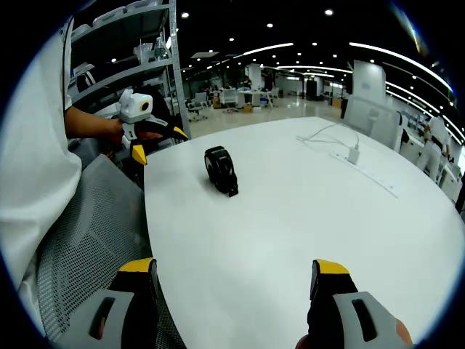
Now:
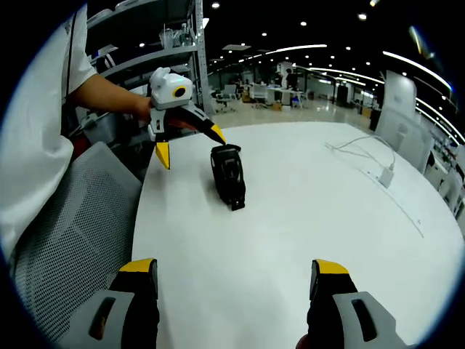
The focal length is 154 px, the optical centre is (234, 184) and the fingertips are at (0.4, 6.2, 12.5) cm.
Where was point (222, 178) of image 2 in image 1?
[218, 172]
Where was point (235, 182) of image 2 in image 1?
[228, 175]
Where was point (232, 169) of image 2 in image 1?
[225, 163]
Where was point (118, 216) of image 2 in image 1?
[127, 222]
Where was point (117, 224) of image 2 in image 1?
[127, 229]
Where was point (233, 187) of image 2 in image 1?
[227, 179]
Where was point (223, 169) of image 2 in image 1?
[218, 165]
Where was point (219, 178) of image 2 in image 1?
[213, 173]
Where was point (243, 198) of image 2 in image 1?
[236, 186]
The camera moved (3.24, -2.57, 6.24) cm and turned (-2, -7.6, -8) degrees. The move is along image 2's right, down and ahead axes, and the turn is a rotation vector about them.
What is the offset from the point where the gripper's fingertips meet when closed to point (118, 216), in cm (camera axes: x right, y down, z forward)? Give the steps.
Match in image 1: (127, 222)
Lens distortion: too large to triangulate
Estimated depth ≈ 24.1 cm
Right of the camera ≈ -23.3 cm
Down from the camera ≈ 6.3 cm
From the fingertips = (right, down, depth) - fingertips = (-23.3, 6.3, 24.1) - (0.4, 6.2, 12.5) = (-23.7, 0.1, 11.6) cm
Between the fingers? no
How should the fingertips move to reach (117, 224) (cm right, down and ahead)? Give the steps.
Match in image 1: (127, 229)
Lens distortion: too large to triangulate
Estimated depth ≈ 22.9 cm
Right of the camera ≈ -22.7 cm
Down from the camera ≈ 7.7 cm
From the fingertips = (right, down, depth) - fingertips = (-22.7, 7.7, 22.9) - (0.4, 6.2, 12.5) = (-23.1, 1.5, 10.4) cm
Between the fingers? no
